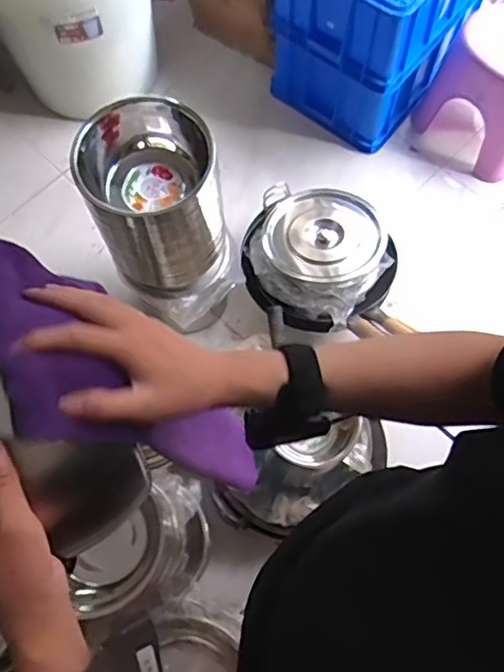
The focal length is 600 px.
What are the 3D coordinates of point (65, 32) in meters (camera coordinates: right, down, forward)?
(-0.473, -0.766, 1.558)

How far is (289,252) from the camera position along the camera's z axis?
58.54 inches

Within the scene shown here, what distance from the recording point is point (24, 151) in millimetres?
1831

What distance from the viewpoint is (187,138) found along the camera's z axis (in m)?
1.134

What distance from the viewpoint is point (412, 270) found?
6.576ft

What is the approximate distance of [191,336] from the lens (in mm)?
1647

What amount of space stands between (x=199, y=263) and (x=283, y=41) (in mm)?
780

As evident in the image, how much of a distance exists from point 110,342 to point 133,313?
0.038 metres

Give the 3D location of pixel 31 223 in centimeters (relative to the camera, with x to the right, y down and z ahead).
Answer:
(-60.9, -30.9, 167.1)

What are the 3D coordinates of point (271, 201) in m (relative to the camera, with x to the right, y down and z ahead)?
(0.052, -0.362, 1.627)

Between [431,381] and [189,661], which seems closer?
[431,381]

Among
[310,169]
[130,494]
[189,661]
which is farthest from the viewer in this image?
[310,169]

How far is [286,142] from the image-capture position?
1888mm

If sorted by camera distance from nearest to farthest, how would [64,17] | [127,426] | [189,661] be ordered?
[127,426], [189,661], [64,17]

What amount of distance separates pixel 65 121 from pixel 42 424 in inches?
60.90

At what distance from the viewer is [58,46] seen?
5.210 ft

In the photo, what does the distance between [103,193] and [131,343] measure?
0.746 metres

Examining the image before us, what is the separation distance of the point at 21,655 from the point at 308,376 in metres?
0.267

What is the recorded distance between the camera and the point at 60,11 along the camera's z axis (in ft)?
4.880

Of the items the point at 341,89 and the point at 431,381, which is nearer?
the point at 431,381

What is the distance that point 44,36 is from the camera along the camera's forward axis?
156.7 cm

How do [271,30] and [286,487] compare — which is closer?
[286,487]

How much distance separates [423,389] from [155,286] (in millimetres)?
973
